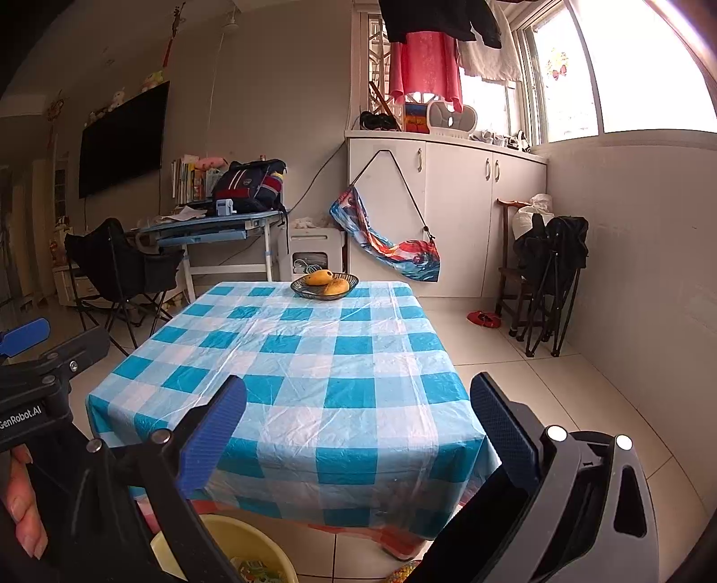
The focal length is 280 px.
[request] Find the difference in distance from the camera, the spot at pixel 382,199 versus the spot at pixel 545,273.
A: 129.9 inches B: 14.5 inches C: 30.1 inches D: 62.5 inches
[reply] B
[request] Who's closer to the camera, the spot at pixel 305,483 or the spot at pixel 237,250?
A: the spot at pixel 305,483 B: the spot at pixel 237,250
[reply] A
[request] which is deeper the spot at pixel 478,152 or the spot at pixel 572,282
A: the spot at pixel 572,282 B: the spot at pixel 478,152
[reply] B
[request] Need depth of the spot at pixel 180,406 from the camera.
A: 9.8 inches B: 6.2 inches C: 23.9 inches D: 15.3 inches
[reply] A
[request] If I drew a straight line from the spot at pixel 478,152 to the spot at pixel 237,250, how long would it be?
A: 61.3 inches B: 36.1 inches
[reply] A
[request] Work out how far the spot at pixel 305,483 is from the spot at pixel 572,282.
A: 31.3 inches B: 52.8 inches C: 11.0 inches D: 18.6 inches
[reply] B
